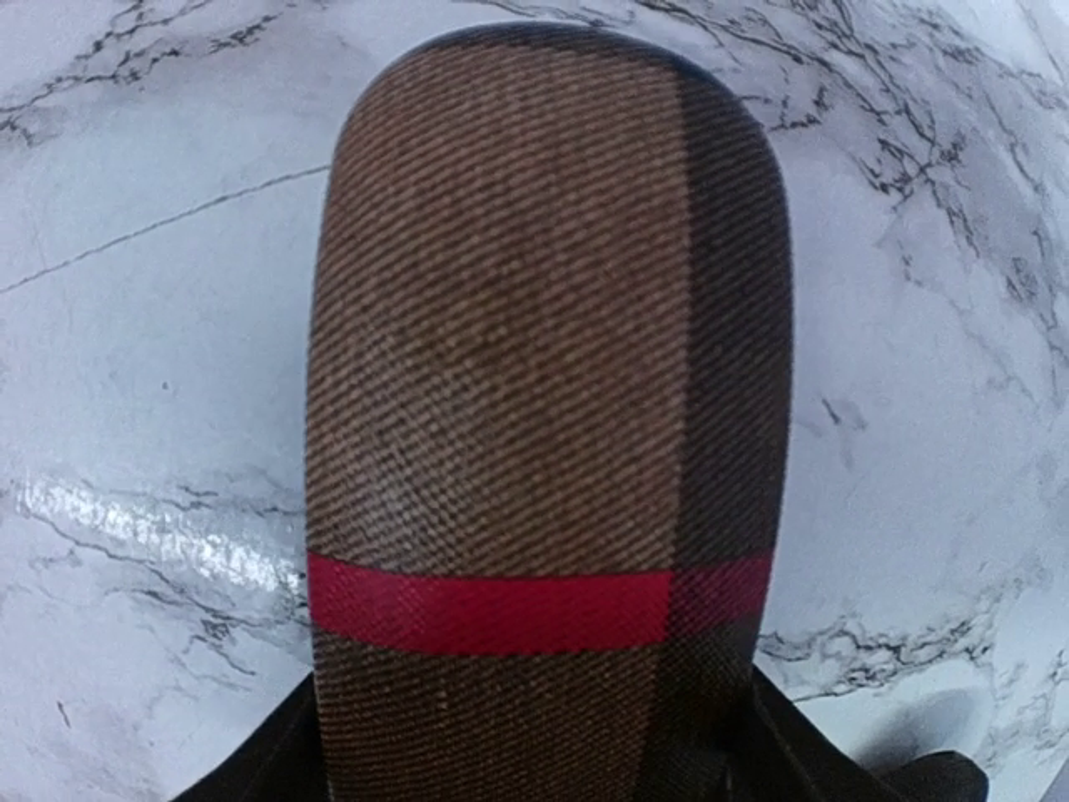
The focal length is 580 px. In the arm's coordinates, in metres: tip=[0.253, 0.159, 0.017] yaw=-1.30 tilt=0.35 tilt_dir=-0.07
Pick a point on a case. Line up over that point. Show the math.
Case: pixel (535, 335)
Where the gripper would land: (527, 689)
Error right in the picture ≈ -0.002 m
Error up in the picture ≈ 0.062 m
Picture right, in the arm's axes = (cos(yaw), sin(yaw)) = (cos(-1.30), sin(-1.30)) = (0.267, -0.964)
Picture up, in the arm's axes = (-sin(yaw), cos(yaw)) = (0.964, 0.267)
Move = error right * picture right + error up * picture up = -0.002 * (0.267, -0.964) + 0.062 * (0.964, 0.267) = (0.059, 0.018) m
Target = tip + move = (0.253, 0.159) + (0.059, 0.018) = (0.312, 0.177) m
Distance to move = sqrt(0.059^2 + 0.018^2) = 0.062 m
Already lined up (within 0.02 m)? 0.062 >= 0.02, so no
